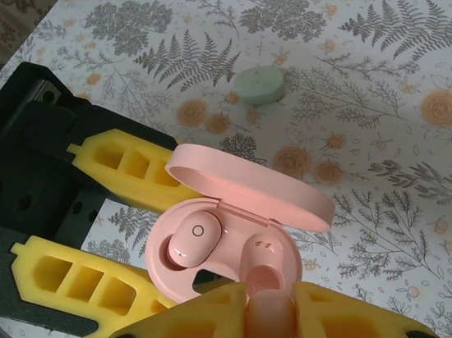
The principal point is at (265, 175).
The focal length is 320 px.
[request] Estimate where the earbud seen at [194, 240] is relative to the camera in 3D, returning x, y, z in millimetres with axes x forward, y left, z up.
[reply] [113, 25, -23]
